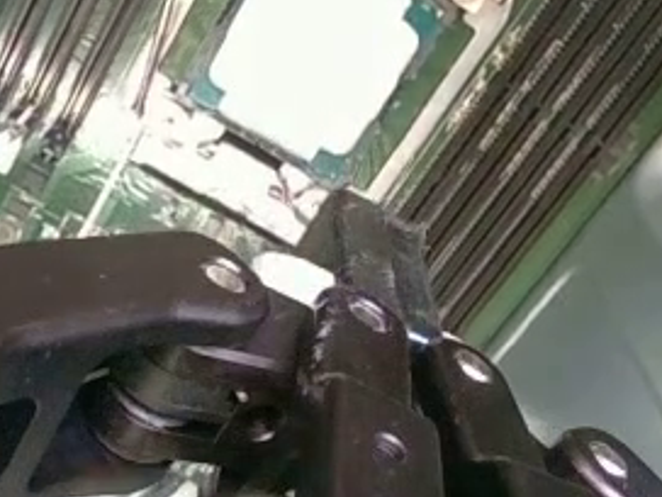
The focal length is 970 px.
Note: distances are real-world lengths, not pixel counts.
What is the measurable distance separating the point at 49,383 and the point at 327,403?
0.090ft

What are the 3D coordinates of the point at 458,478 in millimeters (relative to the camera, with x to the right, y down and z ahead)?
(14, 26, 108)

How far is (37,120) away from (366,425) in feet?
0.63

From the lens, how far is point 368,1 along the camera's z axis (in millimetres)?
246

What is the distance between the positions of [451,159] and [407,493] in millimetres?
190

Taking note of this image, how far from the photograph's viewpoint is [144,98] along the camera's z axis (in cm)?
26.0

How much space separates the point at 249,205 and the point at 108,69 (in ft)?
0.17

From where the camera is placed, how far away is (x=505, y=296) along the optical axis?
288 millimetres

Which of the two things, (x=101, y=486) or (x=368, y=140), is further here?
(x=368, y=140)

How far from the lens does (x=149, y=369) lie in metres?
0.11

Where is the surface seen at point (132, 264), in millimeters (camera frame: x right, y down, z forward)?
(-22, 2, 105)

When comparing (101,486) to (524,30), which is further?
(524,30)

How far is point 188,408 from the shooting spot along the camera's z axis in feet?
0.36

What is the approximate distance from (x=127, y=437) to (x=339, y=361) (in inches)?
1.00

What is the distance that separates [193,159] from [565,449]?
16.9 centimetres

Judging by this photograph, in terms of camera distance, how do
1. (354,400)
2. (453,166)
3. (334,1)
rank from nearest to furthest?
(354,400) < (334,1) < (453,166)

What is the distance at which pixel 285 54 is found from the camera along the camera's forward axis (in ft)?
0.82

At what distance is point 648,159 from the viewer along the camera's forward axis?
26.9cm

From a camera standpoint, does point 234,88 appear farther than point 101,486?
Yes

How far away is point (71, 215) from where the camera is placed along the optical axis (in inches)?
10.96

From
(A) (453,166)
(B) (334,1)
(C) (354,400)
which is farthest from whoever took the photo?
(A) (453,166)

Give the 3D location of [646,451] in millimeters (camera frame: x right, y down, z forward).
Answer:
(67, 43, 205)

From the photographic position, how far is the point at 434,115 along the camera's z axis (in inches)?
10.43
